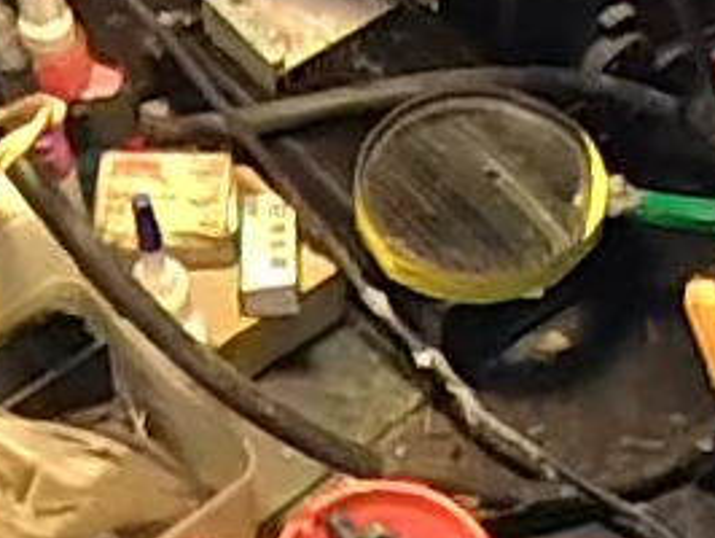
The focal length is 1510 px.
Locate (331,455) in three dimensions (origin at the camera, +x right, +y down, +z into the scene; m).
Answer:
(-0.009, 0.066, 0.531)

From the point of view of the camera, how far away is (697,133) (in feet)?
2.140

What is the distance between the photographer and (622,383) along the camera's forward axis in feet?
2.025

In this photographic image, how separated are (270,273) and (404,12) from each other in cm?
13.8

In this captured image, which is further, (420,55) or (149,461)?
(420,55)

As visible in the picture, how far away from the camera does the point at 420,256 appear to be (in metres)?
0.556

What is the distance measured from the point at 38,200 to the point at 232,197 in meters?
0.117

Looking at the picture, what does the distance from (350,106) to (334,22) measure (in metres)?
0.055

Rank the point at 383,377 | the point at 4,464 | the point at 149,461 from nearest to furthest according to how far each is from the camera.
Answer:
the point at 4,464 < the point at 149,461 < the point at 383,377

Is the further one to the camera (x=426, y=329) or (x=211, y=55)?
(x=211, y=55)

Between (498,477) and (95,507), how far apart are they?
0.568ft

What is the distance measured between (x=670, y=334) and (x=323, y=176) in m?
0.159

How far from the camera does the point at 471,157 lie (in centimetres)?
59.5

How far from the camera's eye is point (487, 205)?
0.583 meters

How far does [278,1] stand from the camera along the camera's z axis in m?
0.634

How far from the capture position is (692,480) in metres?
0.578

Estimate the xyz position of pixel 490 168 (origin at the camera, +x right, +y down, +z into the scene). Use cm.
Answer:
(5.2, -3.9, 59.3)

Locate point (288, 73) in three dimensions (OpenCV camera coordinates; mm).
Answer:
(-29, -81, 628)

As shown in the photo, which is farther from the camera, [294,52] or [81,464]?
[294,52]

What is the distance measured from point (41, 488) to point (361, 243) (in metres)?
0.163

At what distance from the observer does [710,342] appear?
496 mm

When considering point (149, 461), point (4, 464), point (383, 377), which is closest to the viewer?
point (4, 464)

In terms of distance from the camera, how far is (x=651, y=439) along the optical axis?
597 millimetres
